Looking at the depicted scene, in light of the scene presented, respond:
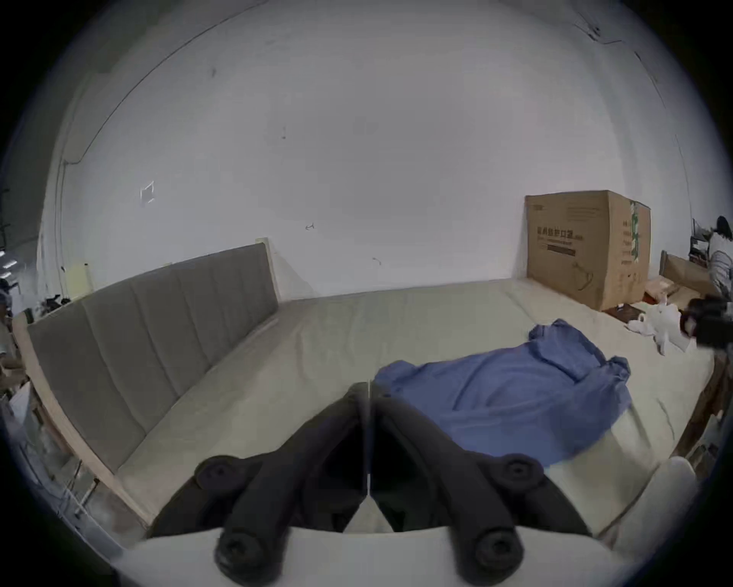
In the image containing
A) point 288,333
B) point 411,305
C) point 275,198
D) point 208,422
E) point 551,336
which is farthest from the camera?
point 275,198

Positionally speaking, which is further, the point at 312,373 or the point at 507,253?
the point at 507,253

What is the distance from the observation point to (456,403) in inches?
14.47

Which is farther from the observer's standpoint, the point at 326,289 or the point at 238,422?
the point at 326,289

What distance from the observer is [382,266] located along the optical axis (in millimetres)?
1149

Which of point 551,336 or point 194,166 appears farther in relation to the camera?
point 194,166

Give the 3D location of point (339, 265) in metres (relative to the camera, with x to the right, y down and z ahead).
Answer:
(-0.148, -0.159, 1.156)

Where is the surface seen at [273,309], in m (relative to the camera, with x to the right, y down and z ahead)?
(-0.497, 0.079, 1.085)

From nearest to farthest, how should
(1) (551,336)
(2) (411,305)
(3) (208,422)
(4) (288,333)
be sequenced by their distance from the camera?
1. (3) (208,422)
2. (1) (551,336)
3. (4) (288,333)
4. (2) (411,305)

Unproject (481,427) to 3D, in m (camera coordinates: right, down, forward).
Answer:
(0.200, 0.232, 0.298)

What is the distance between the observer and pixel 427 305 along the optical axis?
0.877m

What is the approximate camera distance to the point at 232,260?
781 mm

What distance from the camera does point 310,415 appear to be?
38.9 cm

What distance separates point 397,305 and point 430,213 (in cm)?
53.0

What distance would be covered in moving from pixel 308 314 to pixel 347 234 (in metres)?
0.462

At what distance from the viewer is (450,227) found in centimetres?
106.9

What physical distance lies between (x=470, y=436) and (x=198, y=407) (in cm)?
61.5

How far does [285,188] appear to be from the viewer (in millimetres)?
1038

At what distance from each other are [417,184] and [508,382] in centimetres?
98.8

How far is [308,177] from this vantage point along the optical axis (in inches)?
40.16

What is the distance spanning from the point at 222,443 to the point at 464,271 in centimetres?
125.1

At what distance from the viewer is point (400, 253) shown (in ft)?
3.688

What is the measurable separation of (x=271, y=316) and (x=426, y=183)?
1.031 metres
